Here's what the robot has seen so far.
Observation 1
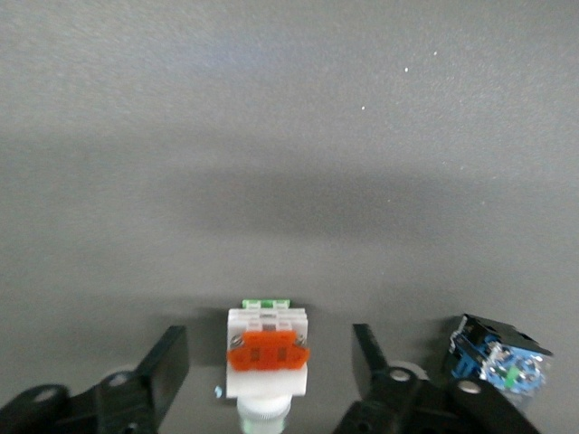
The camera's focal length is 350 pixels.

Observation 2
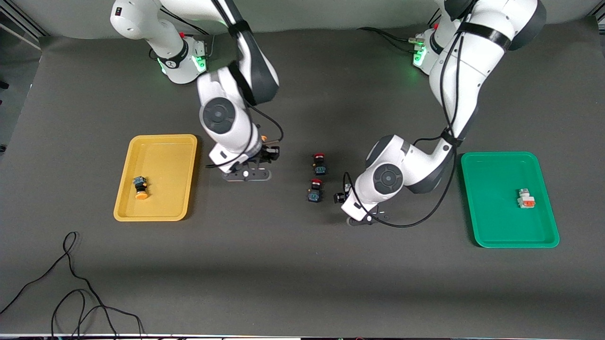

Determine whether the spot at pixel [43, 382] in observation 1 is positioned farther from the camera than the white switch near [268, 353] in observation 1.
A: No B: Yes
B
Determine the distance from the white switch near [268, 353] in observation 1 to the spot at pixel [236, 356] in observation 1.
1.4 centimetres
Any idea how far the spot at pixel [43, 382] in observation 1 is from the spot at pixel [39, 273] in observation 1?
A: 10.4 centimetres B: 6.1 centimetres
B
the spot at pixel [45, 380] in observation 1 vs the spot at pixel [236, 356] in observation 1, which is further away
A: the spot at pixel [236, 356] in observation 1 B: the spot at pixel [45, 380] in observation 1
B
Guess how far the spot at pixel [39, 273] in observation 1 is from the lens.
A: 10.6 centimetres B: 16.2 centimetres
B
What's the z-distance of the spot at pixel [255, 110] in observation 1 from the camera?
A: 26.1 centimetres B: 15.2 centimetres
B
